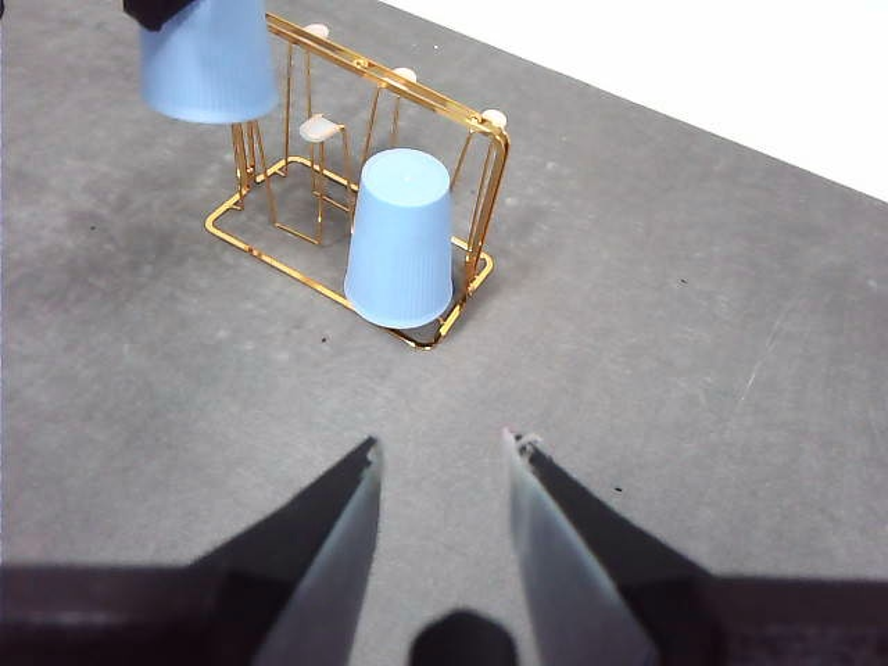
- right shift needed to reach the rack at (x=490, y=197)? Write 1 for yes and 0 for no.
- 1
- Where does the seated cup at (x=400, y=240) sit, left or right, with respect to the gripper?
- left
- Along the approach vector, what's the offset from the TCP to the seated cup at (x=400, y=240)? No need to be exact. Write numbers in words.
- twenty-seven centimetres
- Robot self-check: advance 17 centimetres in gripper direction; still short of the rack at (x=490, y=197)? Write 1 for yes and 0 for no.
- 1
